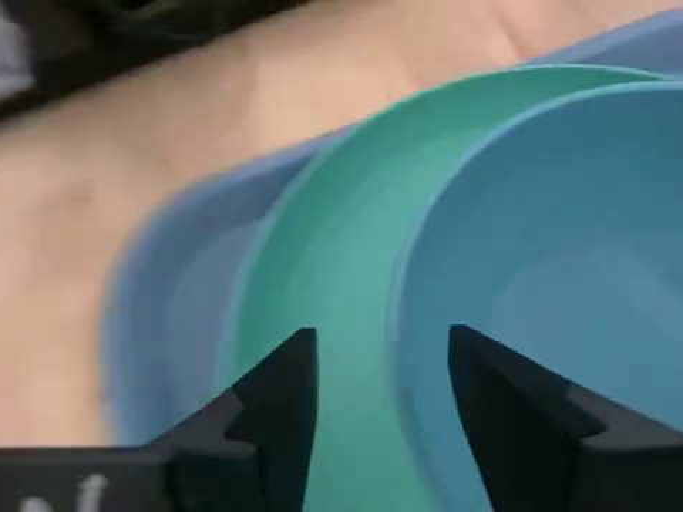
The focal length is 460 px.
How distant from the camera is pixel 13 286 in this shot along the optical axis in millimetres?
200

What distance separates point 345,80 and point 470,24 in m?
0.063

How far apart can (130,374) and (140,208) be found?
0.076 metres

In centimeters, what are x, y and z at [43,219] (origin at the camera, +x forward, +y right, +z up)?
(21.0, -13.8, 1.7)

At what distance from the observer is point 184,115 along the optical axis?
8.63 inches

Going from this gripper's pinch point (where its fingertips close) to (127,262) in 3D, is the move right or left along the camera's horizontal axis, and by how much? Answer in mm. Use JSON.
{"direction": "left", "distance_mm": 96}

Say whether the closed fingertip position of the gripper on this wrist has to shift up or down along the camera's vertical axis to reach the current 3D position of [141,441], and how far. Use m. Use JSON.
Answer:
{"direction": "down", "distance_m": 0.045}

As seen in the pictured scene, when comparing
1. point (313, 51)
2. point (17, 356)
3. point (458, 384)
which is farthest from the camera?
point (313, 51)

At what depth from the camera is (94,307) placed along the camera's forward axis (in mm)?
191

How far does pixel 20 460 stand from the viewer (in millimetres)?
35

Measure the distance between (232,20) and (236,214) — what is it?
110mm

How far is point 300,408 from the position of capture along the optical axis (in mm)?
81

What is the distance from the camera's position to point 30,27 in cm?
23.4

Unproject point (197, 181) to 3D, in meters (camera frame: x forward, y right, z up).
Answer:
(0.205, -0.065, 0.033)

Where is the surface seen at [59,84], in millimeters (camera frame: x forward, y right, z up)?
(235, -146, 88)

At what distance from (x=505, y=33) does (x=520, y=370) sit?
18.2 cm

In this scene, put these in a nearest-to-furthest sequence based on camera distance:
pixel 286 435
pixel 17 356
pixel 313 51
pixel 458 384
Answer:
pixel 286 435, pixel 458 384, pixel 17 356, pixel 313 51

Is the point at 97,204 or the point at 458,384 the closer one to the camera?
the point at 458,384

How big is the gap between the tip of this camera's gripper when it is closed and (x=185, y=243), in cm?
11.2

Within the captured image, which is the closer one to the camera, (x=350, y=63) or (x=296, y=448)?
(x=296, y=448)

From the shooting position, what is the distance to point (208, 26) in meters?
0.233

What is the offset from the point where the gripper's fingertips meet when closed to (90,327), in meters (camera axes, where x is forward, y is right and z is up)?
(0.079, -0.113, -0.009)

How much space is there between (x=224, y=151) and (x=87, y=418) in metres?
0.124

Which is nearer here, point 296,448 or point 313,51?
point 296,448

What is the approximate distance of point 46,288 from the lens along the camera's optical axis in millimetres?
198

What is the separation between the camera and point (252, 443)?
58 mm

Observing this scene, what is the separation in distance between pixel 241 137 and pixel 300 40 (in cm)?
5.9
